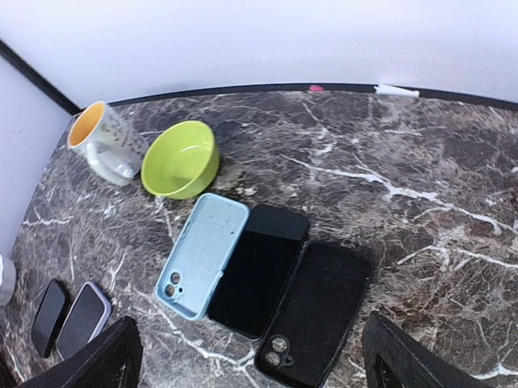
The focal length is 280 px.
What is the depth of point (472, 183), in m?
0.24
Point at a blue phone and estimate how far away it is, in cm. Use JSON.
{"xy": [202, 255], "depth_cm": 32.6}
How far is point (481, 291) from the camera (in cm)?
19.7
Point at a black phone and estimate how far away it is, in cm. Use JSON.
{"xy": [259, 271], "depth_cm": 29.1}
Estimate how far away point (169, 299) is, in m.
0.32
